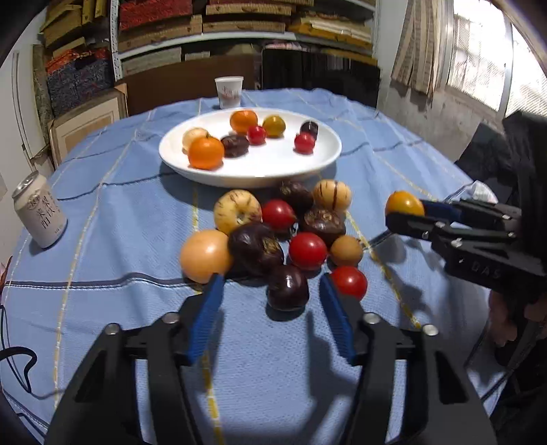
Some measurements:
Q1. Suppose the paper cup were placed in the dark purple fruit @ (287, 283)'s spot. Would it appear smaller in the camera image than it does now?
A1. No

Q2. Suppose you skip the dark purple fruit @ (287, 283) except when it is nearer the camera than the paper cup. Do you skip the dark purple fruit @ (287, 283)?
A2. No

